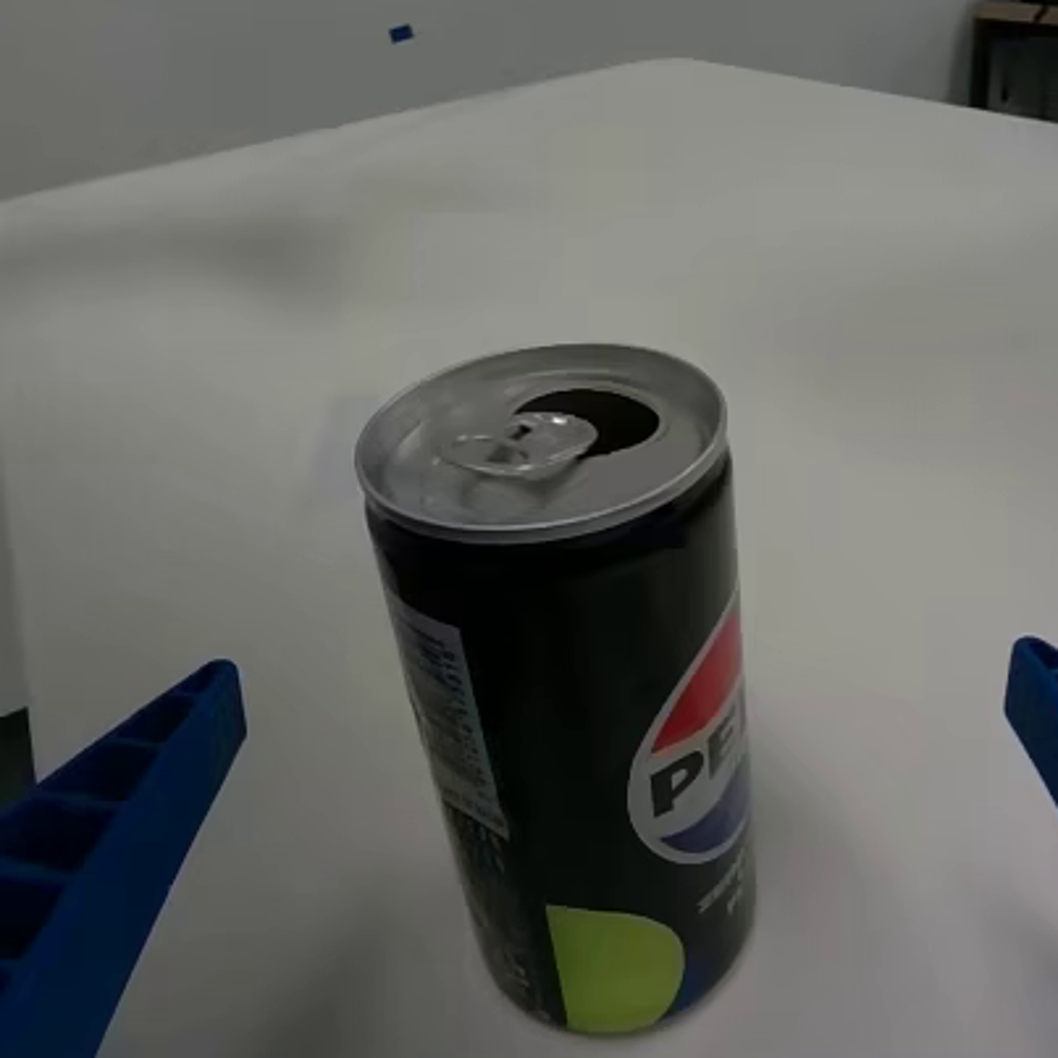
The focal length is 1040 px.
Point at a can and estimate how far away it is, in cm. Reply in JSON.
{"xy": [563, 586], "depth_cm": 12.7}
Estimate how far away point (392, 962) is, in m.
0.185
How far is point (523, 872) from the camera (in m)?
0.152
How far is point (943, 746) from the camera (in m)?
0.217
